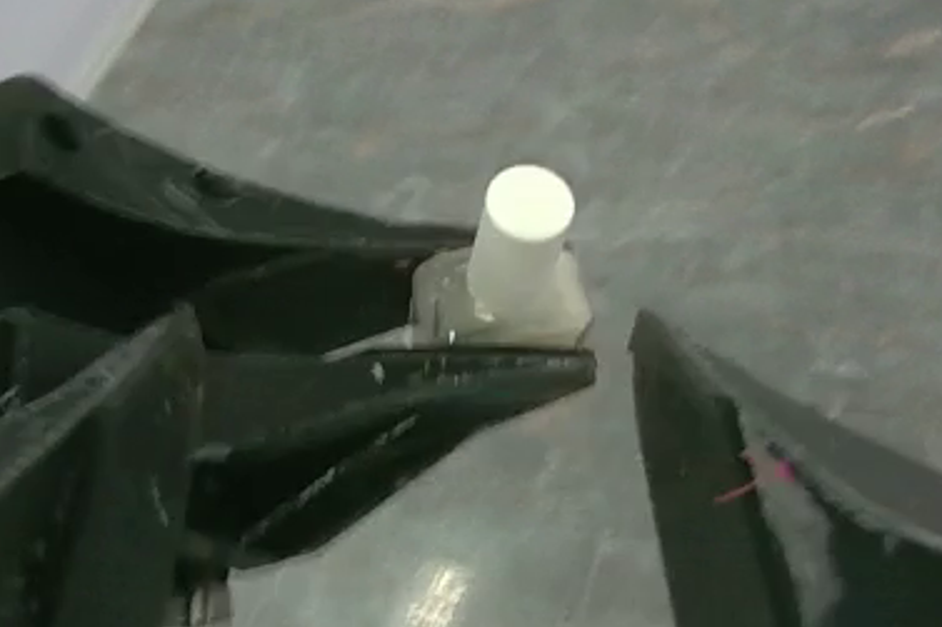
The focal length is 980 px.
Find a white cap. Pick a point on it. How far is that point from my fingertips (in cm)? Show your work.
Where the fingertips would meet: pixel (417, 335), depth ≈ 14.9 cm
White cap: pixel (525, 221), depth ≈ 17.1 cm
Forward = object depth - fingertip depth = 17.1 - 14.9 = 2.2 cm
Right of the fingertips ≈ 1.9 cm
Down from the fingertips ≈ -1.7 cm
Total distance = sqrt(forward^2 + right^2 + down^2) = sqrt(2.2^2 + 1.9^2 + (-1.7)^2) = 3.4 cm
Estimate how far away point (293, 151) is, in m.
0.772
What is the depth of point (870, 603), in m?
0.069
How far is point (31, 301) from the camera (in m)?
0.162
